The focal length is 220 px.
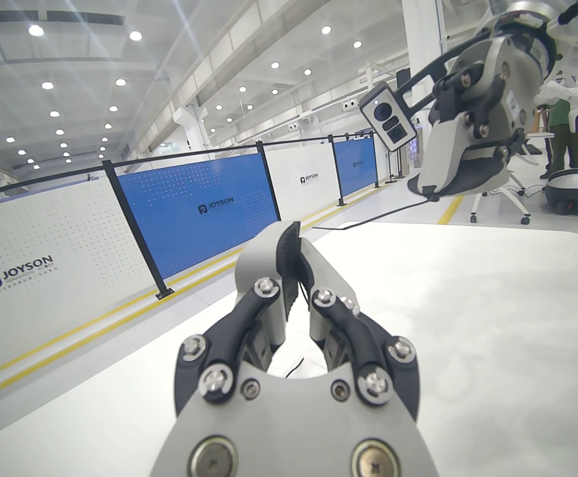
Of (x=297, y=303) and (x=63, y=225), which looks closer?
(x=297, y=303)

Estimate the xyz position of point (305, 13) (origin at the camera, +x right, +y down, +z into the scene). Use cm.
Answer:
(20.9, -391.7, 351.9)

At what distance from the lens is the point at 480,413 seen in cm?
17.9

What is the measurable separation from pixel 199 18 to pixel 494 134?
4883mm

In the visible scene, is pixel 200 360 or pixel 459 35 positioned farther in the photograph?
pixel 459 35

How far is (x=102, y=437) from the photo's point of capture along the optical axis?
225mm

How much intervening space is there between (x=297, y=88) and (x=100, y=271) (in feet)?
18.004

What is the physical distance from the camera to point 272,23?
358.0 cm

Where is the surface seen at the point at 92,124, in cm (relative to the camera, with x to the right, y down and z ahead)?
(-449.1, -255.1, 452.4)

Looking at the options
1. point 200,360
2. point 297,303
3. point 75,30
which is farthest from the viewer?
point 75,30

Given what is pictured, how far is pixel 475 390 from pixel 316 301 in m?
0.244

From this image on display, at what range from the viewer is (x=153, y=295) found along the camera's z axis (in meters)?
1.863

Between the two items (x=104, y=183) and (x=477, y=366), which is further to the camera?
(x=104, y=183)

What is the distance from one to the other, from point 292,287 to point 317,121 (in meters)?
6.013

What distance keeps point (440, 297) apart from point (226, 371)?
0.378m

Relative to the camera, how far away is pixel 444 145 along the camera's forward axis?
13.9cm

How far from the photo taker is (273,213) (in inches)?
106.81

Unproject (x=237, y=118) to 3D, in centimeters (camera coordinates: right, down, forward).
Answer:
(-144.1, -310.0, 547.8)

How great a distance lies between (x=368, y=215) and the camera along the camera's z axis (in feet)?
9.059

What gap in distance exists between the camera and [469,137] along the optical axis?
0.138 meters

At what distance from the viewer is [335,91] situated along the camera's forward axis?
495.3 cm

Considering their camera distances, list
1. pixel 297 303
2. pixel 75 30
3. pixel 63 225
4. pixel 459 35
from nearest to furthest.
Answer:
pixel 297 303 → pixel 63 225 → pixel 75 30 → pixel 459 35

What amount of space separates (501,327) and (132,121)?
695.3cm
